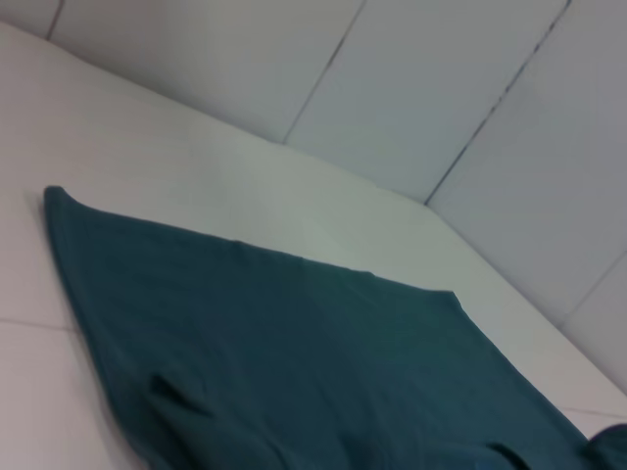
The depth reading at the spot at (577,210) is 99.7 centimeters.
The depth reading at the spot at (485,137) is 117.2 centimeters.
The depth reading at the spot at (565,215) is 101.2 centimeters.
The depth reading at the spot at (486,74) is 111.5 centimeters.
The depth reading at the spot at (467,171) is 118.6 centimeters.
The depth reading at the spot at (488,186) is 114.2 centimeters.
